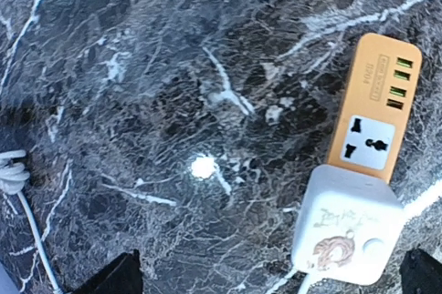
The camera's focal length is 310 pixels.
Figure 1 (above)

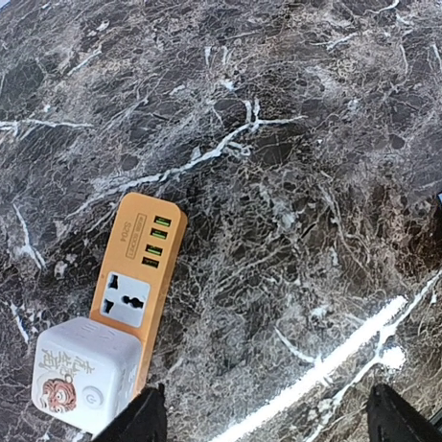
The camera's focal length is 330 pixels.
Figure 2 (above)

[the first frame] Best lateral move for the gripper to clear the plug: left.
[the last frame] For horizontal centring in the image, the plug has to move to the right.
